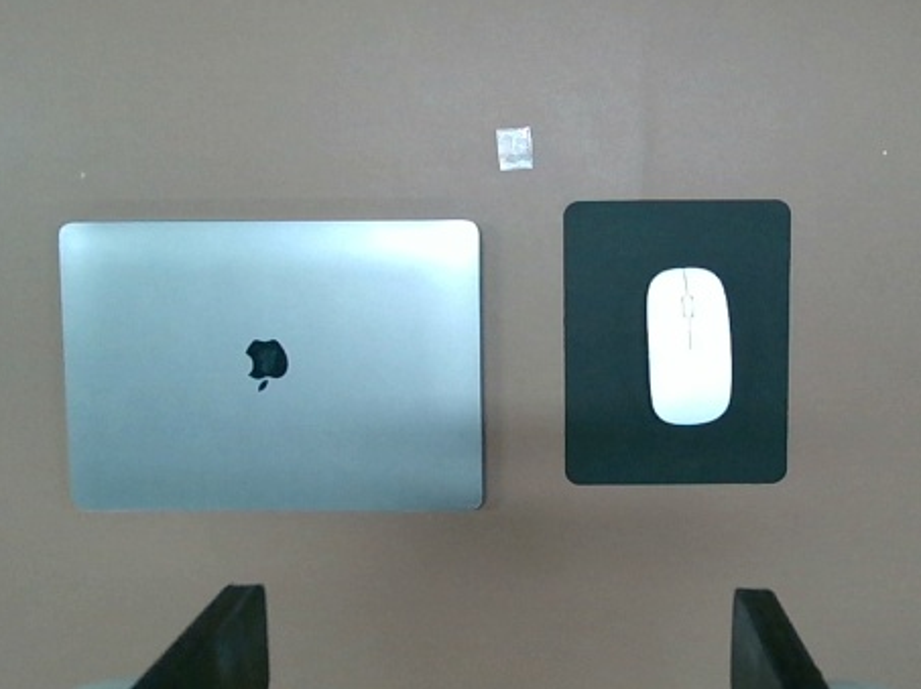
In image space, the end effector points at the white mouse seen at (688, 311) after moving up.
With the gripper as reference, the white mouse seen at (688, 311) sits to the right.
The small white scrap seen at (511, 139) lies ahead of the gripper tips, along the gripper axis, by 411 mm.
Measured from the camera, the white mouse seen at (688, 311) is 568 mm away.
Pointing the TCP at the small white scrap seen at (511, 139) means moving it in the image up.
